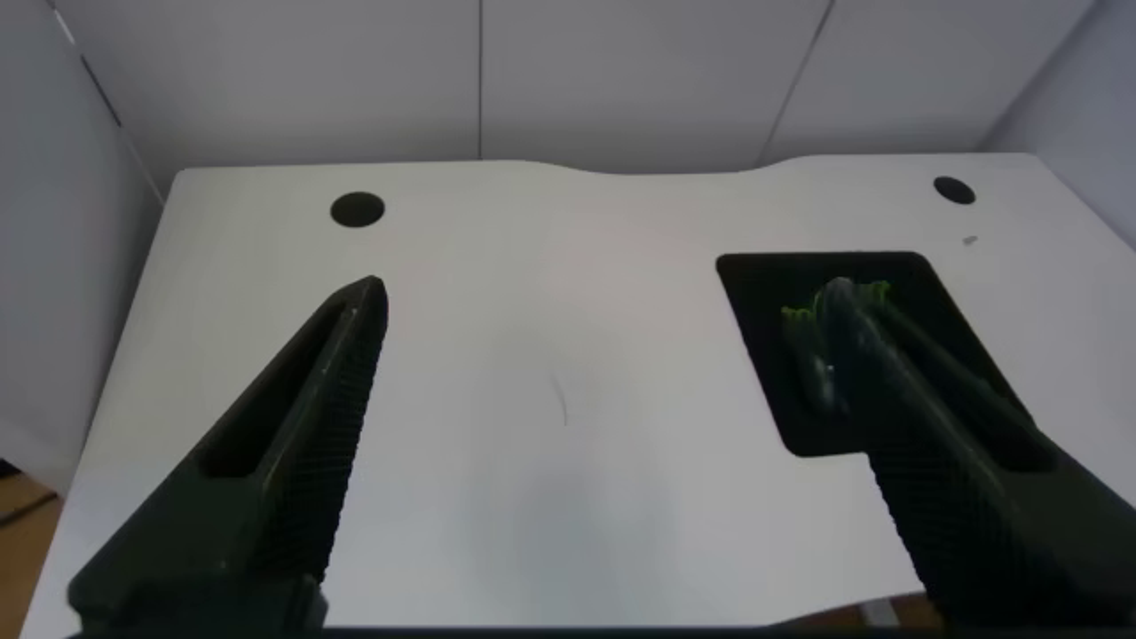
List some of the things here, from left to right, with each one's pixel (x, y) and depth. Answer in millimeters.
dark green object: [240, 533]; 66 mm
black mouse pad: [757, 286]; 637 mm
dark green object: [1000, 526]; 70 mm

